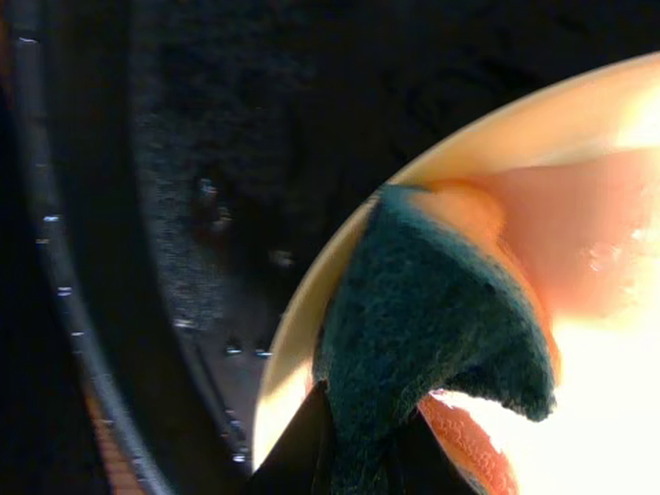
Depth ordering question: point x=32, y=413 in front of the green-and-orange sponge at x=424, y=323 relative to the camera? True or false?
False
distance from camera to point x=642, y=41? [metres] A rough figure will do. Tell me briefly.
0.07 meters from the camera.
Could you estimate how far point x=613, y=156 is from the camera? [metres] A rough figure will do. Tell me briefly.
It's 0.08 meters away.
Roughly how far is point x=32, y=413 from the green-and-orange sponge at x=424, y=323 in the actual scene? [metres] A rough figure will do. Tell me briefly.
That's roughly 0.11 meters.
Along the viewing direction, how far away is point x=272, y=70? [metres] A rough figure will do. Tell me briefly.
Close to 0.10 meters.
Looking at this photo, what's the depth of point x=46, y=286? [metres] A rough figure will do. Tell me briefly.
Close to 0.13 meters.
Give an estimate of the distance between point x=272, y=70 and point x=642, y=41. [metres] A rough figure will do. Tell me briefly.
~0.07 meters
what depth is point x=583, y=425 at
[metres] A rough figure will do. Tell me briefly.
About 0.10 meters.
